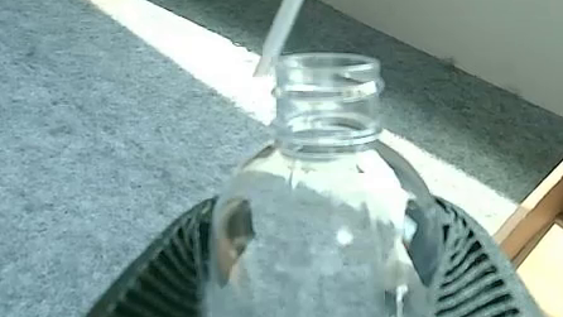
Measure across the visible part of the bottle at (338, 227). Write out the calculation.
Physical span ≈ 4.3 cm
Endpoints: (212, 227), (441, 227)
Apparent span = 441 − 212 = 229 px
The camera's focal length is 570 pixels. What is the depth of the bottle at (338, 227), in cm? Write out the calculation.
Depth = focal length × physical span ÷ apparent span = 570 × 4.3 ÷ 229 = 10.7 cm
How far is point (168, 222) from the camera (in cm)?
29.5
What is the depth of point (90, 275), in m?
0.260
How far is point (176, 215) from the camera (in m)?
0.301
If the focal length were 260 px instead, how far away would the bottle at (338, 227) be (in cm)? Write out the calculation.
Depth = focal length × physical span ÷ apparent span = 260 × 4.3 ÷ 229 = 4.9 cm
